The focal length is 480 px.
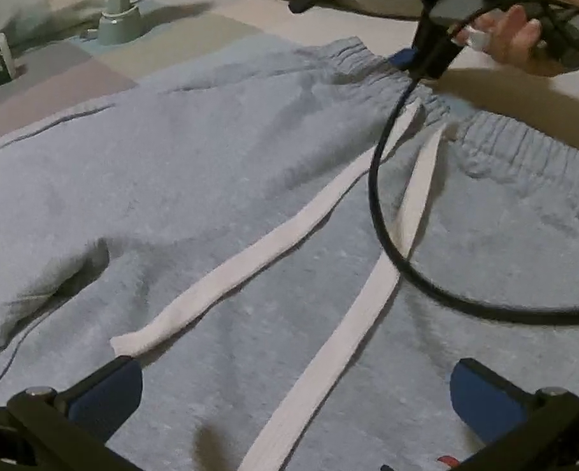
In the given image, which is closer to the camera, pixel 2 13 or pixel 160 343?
pixel 160 343

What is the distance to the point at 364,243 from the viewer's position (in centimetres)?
24.5

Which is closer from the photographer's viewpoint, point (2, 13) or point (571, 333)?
point (571, 333)

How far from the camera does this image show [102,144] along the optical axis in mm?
348

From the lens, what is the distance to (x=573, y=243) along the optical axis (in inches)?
9.05

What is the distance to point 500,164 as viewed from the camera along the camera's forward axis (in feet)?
0.91

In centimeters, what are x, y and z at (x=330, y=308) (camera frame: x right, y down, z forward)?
(1.9, 3.4, 21.9)

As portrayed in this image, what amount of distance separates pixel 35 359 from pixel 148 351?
0.200 feet

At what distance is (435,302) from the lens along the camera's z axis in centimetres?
21.8

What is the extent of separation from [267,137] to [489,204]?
15.4 centimetres

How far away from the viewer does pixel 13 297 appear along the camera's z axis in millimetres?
214

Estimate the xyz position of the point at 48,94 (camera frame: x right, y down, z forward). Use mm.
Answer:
(-266, -157, 461)

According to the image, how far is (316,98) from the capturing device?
35.6cm

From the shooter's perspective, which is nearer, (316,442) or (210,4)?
(316,442)

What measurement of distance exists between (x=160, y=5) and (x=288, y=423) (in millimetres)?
699

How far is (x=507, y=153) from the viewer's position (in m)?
0.28

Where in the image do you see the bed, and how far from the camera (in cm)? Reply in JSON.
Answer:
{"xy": [238, 10], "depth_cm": 60.6}

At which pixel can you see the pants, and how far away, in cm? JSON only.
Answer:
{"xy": [238, 201], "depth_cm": 27.6}

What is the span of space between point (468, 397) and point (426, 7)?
301mm
